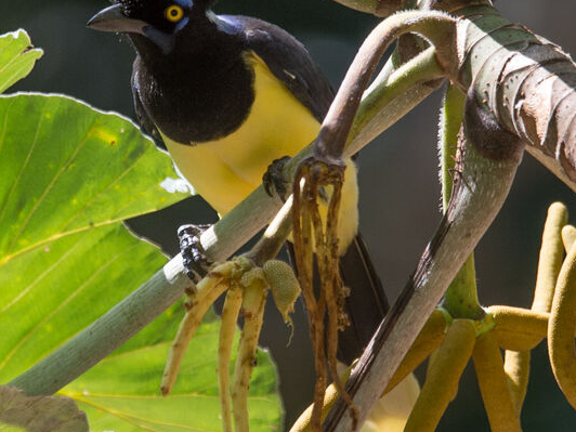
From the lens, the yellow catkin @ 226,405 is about 29.5 in away.
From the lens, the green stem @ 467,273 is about 34.3 in away.
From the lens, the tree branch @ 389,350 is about 31.6 in away.
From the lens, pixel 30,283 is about 42.1 in away.
